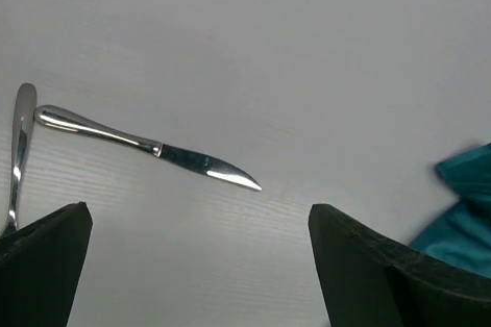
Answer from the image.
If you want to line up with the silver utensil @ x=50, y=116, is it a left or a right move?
Left
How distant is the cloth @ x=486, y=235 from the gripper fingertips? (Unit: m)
0.354 m
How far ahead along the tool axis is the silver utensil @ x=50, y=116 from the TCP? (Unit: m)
0.146 m
